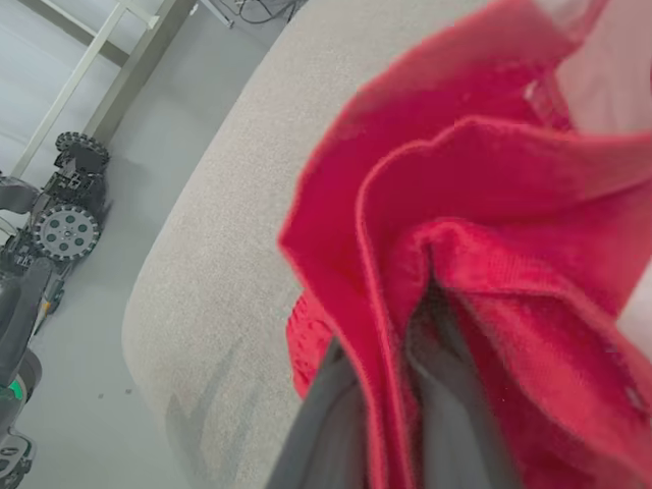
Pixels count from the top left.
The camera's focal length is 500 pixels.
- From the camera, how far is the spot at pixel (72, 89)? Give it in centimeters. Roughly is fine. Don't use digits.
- Two hundred sixteen centimetres.
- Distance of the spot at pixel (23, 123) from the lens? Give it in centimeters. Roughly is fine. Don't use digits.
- Two hundred fourteen centimetres.
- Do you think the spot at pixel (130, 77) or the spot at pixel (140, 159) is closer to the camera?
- The spot at pixel (140, 159).
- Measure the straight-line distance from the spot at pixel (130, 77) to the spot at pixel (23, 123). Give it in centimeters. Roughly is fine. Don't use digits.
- Forty-five centimetres.
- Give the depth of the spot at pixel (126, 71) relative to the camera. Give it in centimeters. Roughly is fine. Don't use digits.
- Two hundred twenty-one centimetres.
